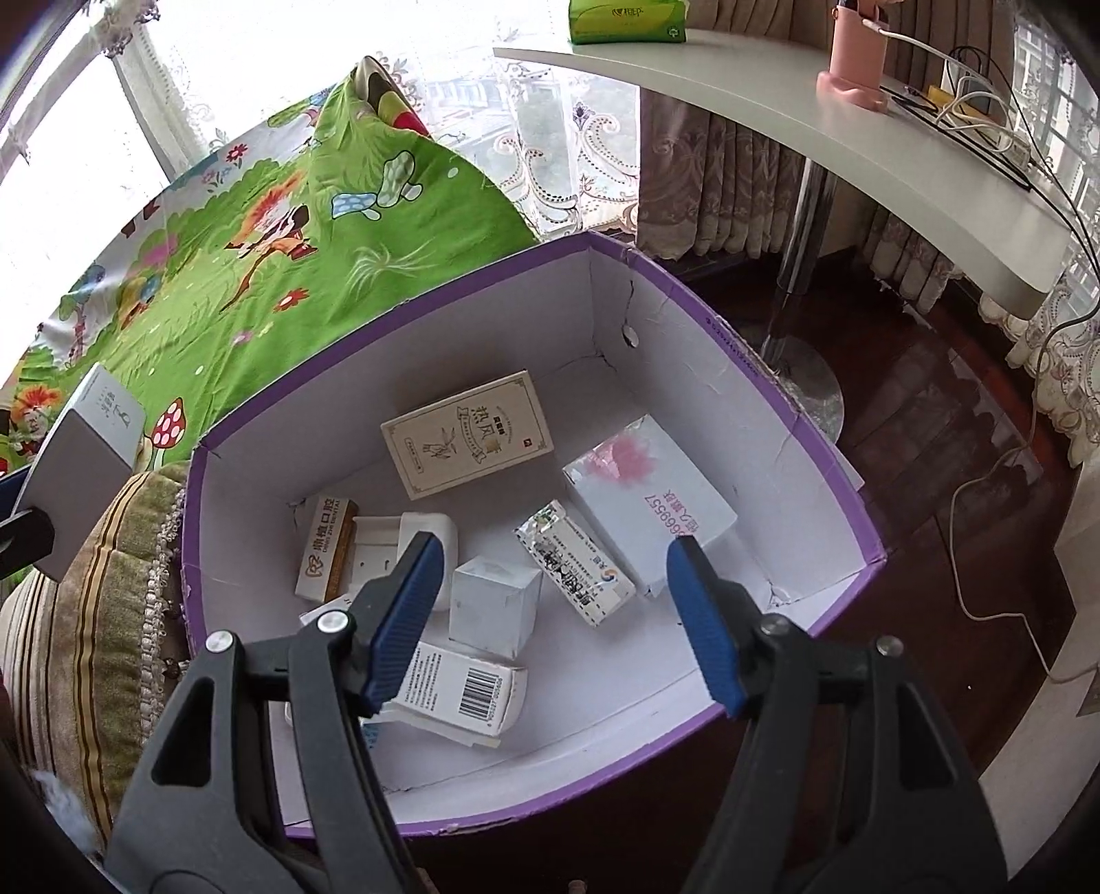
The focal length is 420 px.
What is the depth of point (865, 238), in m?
0.924
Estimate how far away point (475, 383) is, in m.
0.300
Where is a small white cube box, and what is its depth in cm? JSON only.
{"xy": [492, 606], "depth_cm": 20.5}
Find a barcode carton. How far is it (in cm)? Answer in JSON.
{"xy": [461, 688], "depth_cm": 18.5}
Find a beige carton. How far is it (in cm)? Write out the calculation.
Location: (468, 433)
Endpoints: (394, 463), (541, 409)
Span in pixels = sqrt((541 - 394)**2 + (463 - 409)**2) = 157 px
Real span ~ 9.6 cm
Distance from the camera = focal length * real span / span in pixels = 420 * 9.6 / 157 = 25.7 cm
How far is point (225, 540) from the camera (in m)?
0.203
